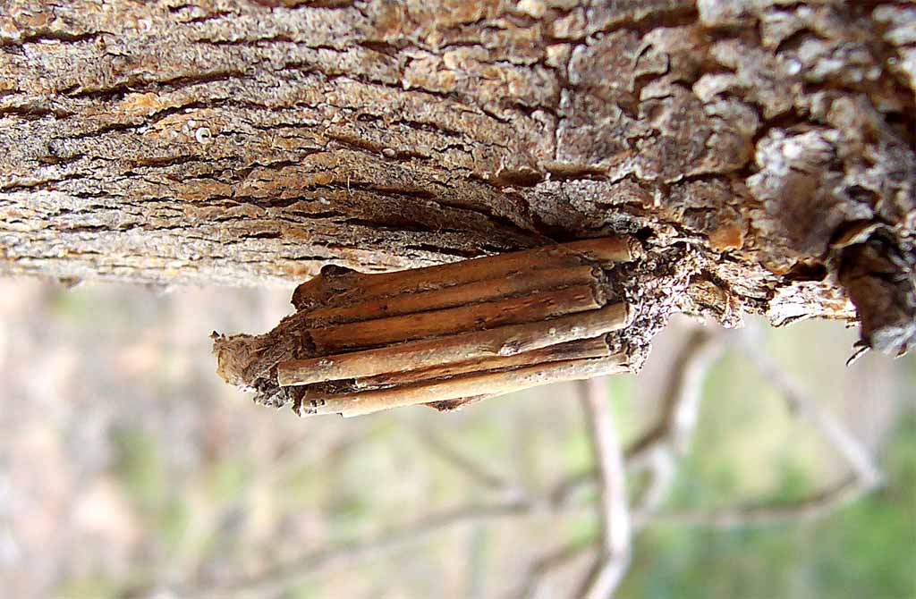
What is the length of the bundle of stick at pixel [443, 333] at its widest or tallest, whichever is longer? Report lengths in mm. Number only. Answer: 30
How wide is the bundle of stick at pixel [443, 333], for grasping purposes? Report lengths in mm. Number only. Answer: 10
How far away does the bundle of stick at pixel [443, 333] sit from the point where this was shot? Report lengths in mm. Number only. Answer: 92
